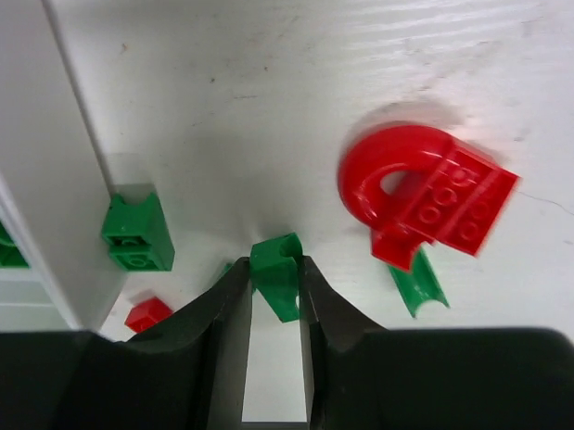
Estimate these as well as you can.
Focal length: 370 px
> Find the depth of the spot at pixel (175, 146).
approximately 0.132 m
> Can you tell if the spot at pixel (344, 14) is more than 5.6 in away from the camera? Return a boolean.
false
